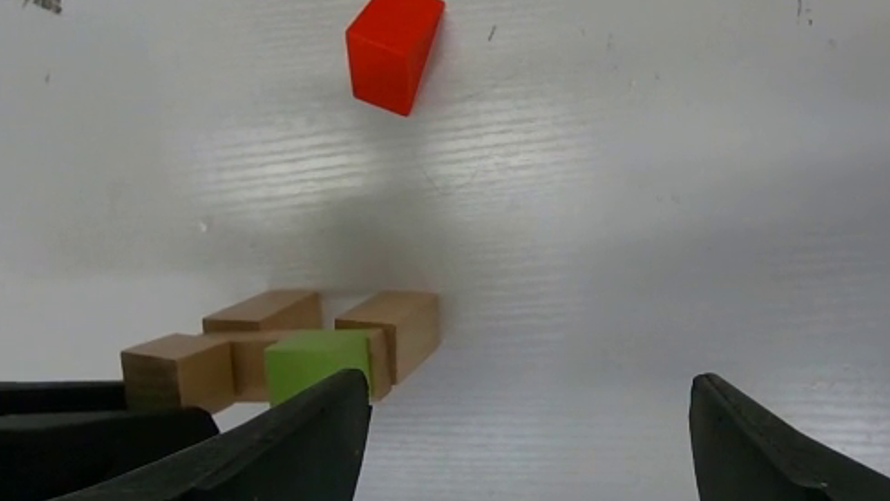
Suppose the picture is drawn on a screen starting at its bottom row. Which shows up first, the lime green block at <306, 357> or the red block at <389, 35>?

the lime green block

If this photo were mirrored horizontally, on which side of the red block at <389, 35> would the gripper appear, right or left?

left

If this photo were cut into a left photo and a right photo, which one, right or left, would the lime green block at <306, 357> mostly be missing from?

right

